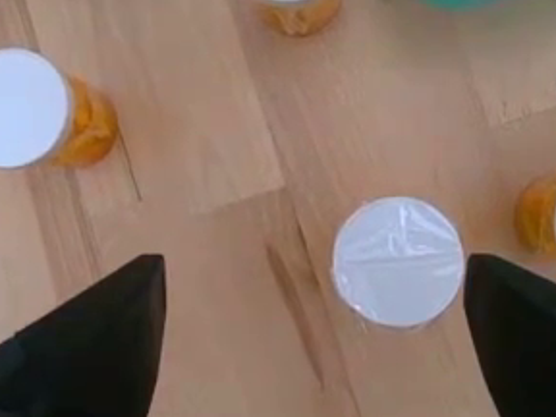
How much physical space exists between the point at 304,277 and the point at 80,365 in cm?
21.7

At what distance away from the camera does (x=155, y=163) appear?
0.29 metres

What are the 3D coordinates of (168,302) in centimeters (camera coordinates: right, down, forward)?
(-5.0, 4.2, 28.6)

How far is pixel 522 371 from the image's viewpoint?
89mm

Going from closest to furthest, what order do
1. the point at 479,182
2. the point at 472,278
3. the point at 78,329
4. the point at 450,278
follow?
the point at 78,329
the point at 472,278
the point at 450,278
the point at 479,182

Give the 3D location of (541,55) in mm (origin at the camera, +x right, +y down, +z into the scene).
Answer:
(116, -68, 272)

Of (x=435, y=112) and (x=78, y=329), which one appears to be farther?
(x=435, y=112)

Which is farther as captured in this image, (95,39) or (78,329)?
(95,39)

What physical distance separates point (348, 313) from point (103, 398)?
8.36 inches

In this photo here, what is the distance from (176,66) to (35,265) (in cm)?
11.5

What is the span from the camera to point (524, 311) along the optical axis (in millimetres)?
88

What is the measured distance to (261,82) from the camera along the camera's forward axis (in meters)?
0.28

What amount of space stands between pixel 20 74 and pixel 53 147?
3.0 cm

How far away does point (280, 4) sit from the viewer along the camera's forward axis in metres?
0.22

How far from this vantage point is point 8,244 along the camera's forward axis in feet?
0.96

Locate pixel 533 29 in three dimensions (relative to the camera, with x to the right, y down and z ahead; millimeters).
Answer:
(113, -79, 272)

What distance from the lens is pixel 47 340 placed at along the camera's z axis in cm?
7.1

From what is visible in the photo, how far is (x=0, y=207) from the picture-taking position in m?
0.29

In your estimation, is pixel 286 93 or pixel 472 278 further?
pixel 286 93

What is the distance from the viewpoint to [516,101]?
0.895 feet

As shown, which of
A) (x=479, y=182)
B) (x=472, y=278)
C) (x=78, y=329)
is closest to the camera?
(x=78, y=329)
